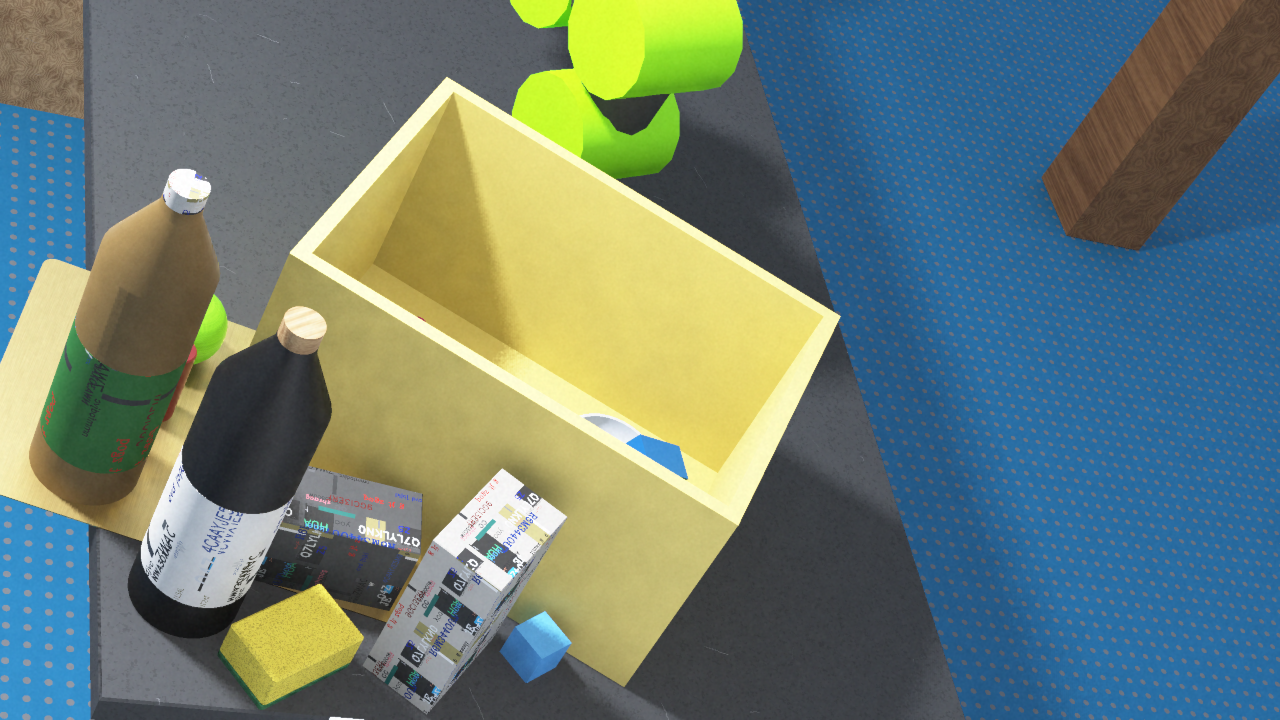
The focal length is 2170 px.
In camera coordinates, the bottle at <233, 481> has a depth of 1.53 metres.
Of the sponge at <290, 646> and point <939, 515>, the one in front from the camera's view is the sponge at <290, 646>.
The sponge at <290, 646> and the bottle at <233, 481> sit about 0.17 metres from each other.
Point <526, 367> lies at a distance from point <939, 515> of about 1.70 metres.
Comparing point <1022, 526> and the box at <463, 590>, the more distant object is point <1022, 526>.
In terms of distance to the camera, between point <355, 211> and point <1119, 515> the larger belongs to point <1119, 515>.
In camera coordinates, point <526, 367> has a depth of 2.01 metres.
